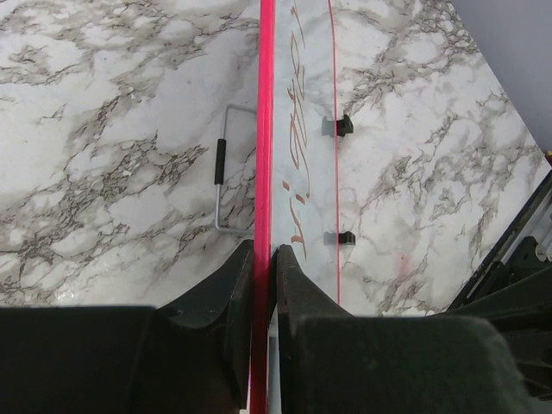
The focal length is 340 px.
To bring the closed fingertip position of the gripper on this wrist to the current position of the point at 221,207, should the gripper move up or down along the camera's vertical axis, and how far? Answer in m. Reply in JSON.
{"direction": "up", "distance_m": 0.023}

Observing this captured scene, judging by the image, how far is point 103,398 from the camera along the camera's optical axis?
0.031 meters

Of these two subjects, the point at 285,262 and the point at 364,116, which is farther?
the point at 364,116

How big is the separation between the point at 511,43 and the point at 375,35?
286 millimetres

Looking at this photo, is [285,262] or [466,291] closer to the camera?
[285,262]

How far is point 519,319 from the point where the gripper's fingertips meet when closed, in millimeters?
147

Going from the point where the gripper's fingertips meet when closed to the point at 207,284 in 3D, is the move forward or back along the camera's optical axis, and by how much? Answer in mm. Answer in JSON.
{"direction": "back", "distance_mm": 51}

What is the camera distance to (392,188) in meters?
0.487

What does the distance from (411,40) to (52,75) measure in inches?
20.54

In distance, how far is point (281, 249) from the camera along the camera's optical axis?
13.6 centimetres

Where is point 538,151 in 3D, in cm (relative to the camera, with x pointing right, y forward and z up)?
(50.2, 64.4, 11.5)

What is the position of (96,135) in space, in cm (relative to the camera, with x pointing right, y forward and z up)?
(-18.8, 34.5, 7.8)

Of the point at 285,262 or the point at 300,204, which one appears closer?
the point at 285,262

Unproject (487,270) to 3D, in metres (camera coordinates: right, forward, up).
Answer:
(0.335, 0.535, -0.095)

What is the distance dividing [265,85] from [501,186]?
23.49 inches

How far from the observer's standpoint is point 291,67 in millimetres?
174

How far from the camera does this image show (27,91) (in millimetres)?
327

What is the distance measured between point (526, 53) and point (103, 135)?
70.7 centimetres

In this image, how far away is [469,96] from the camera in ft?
1.936

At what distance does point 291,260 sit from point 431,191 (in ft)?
1.503

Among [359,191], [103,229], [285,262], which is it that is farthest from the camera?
[359,191]

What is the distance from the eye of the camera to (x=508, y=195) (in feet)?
1.924

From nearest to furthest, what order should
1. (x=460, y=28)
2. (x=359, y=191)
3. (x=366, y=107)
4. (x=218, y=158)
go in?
(x=218, y=158) < (x=359, y=191) < (x=366, y=107) < (x=460, y=28)

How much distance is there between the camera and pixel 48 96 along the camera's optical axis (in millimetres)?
334

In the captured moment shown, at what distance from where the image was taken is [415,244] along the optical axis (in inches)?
19.12

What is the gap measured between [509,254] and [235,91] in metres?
0.514

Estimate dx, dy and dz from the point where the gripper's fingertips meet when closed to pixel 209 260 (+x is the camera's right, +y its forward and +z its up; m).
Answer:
(-0.069, 0.220, -0.035)
